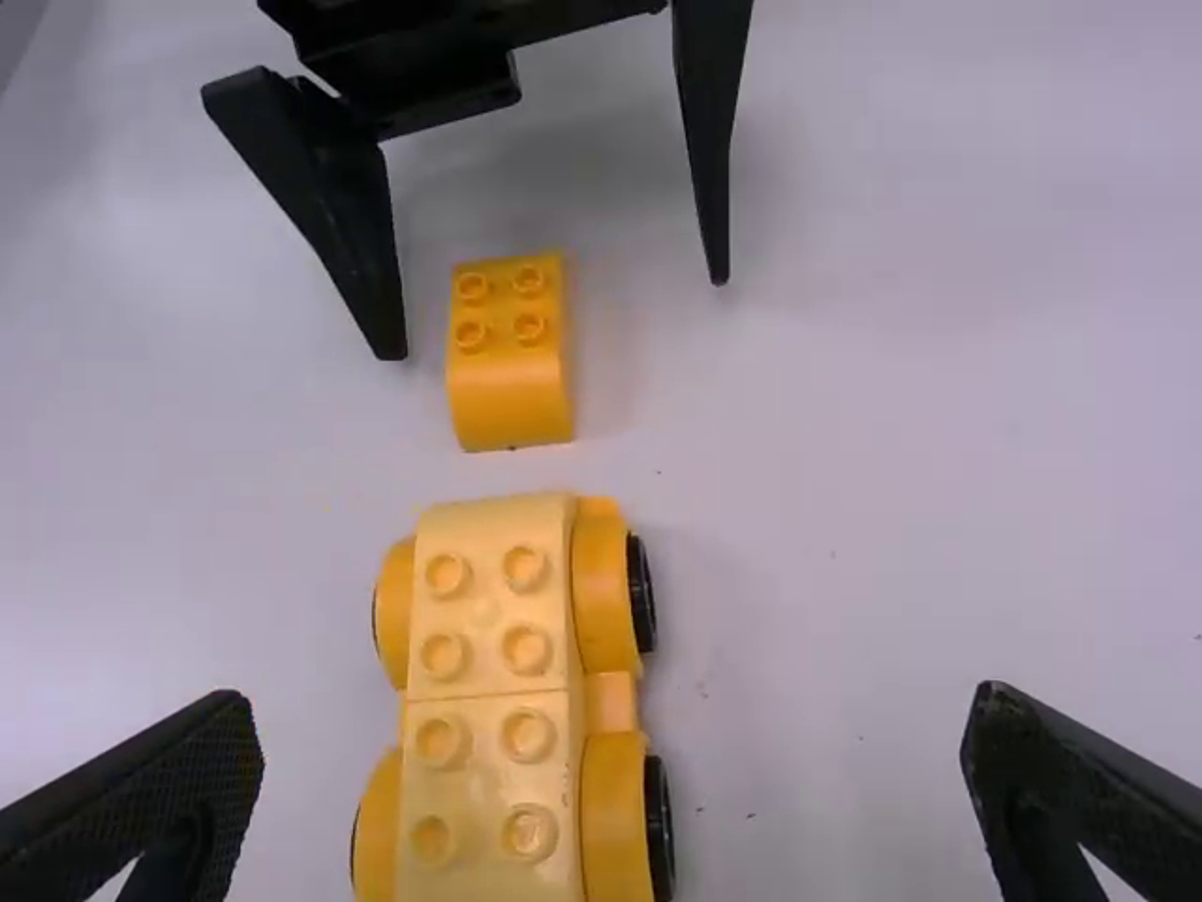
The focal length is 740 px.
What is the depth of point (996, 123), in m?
0.231
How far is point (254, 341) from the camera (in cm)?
24.0
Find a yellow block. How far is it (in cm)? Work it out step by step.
Position in the image: (508, 337)
Edge pixels: (500, 259), (514, 446)
Apparent span = sqrt((514 - 500)^2 + (446 - 259)^2) = 188 px
Physical span ≈ 5.5 cm
Depth = focal length * physical span / apparent span = 740 * 5.5 / 188 = 21.6 cm
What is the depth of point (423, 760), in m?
0.131
